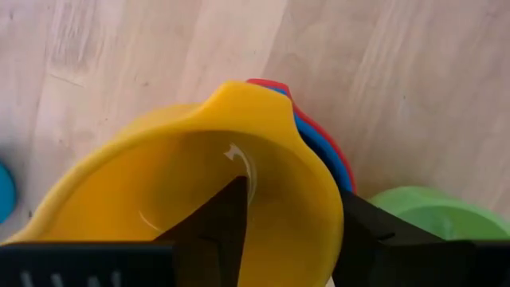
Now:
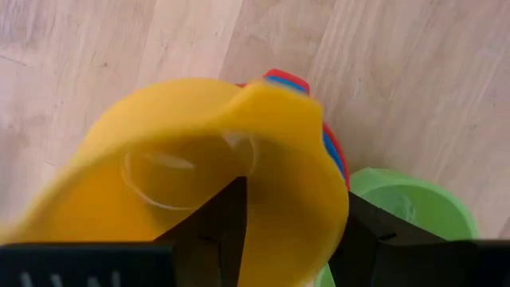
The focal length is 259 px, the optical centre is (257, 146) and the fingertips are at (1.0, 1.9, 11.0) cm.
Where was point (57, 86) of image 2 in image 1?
[103, 104]
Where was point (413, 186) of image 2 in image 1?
[456, 208]
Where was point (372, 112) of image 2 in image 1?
[417, 130]
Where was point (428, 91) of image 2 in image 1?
[483, 108]
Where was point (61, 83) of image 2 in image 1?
[107, 101]
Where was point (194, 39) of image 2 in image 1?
[232, 57]
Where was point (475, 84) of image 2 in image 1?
out of view
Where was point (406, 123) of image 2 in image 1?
[457, 142]
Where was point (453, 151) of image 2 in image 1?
out of view
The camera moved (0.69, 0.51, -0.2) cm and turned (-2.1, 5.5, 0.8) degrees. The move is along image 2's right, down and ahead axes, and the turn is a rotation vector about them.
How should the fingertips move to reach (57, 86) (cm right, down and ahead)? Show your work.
In image 1: (103, 104)
Lens distortion: small
With the camera's turn undone = (103, 104) rotated by (2.1, -5.5, -0.8) degrees = (65, 94)
Parallax in x = 65 - 57 = 8 px, too small to triangulate
Depth ~ 15.7 cm
Right of the camera ~ -12.3 cm
Down from the camera ~ -3.7 cm
From the fingertips = (right, down, depth) - fingertips = (-12.3, -3.7, 15.7) - (1.0, 1.9, 11.0) = (-13.3, -5.6, 4.7) cm
Between the fingers? no
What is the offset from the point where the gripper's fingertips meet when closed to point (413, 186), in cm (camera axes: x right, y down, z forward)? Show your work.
In image 1: (456, 208)
Lens distortion: small
With the camera's turn undone = (456, 208) rotated by (2.1, -5.5, -0.8) degrees = (418, 192)
Parallax in y = 192 - 186 = 6 px, too small to triangulate
Depth ~ 14.5 cm
Right of the camera ~ 8.9 cm
Down from the camera ~ 2.3 cm
From the fingertips = (right, down, depth) - fingertips = (8.9, 2.3, 14.5) - (1.0, 1.9, 11.0) = (7.9, 0.4, 3.5) cm
Between the fingers? no
